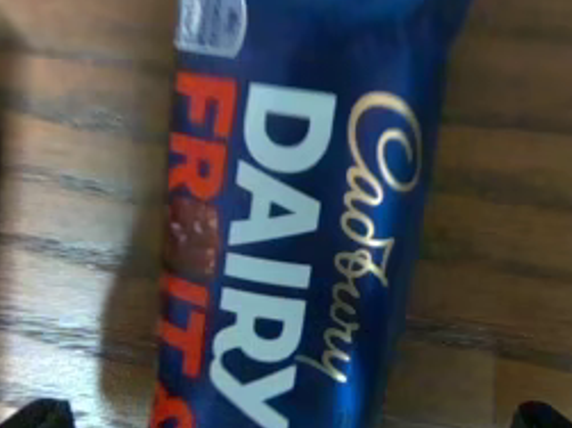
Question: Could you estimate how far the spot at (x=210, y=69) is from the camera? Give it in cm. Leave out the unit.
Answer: 8.0

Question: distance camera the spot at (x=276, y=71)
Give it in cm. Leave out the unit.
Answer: 7.8

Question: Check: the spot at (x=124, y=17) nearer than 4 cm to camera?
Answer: no

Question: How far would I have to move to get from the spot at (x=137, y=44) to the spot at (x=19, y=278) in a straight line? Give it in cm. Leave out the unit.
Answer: 3.8

